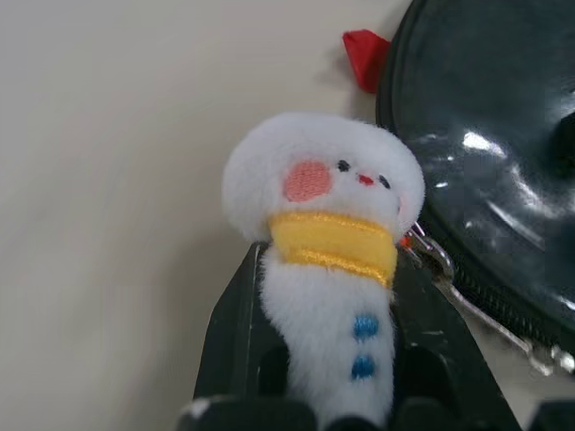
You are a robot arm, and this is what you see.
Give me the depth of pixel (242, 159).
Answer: Roughly 8.8 cm.
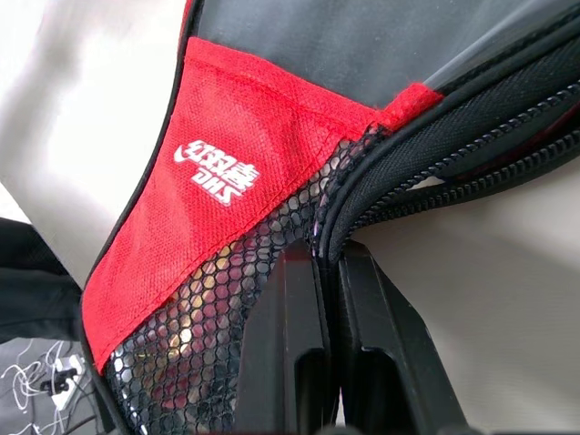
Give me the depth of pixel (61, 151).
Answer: Roughly 24.0 cm.
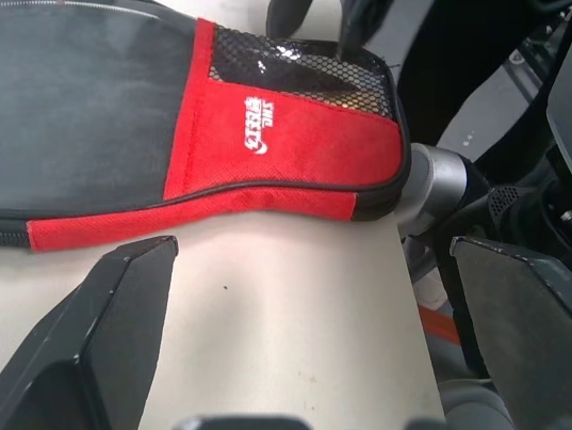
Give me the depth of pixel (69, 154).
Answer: Roughly 19.5 cm.
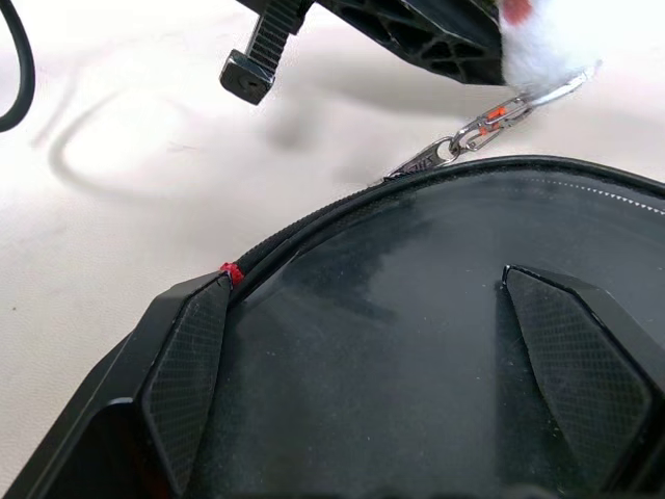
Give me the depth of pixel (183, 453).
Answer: Roughly 6.6 cm.
